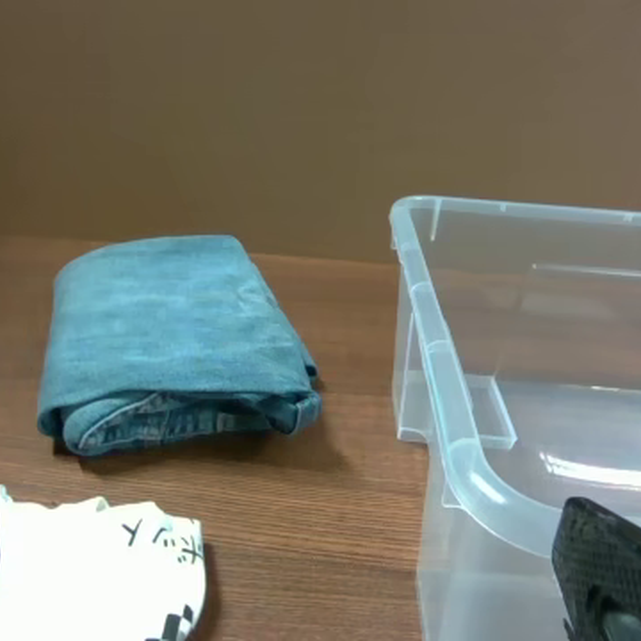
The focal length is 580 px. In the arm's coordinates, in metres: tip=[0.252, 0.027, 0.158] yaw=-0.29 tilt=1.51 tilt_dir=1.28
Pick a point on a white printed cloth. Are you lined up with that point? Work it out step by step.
White printed cloth: pixel (64, 552)
Where the gripper would land if it went straight down: below the picture
Gap right in the picture ≈ -0.088 m
Gap up in the picture ≈ 0.103 m
Picture right, in the arm's axes = (cos(yaw), sin(yaw)) = (cos(-0.29), sin(-0.29)) = (0.958, -0.286)
Picture up, in the arm's axes = (-sin(yaw), cos(yaw)) = (0.286, 0.958)
Move = gap right × picture right + gap up × picture up = -0.088 × (0.958, -0.286) + 0.103 × (0.286, 0.958) = (-0.055, 0.124) m
Goal = tip + move = (0.252, 0.027) + (-0.055, 0.124) = (0.197, 0.151) m
Distance to move = √((-0.055)² + 0.124²) = 0.136 m
Lined up (within 0.02 m)? 0.136 ≥ 0.02, so no
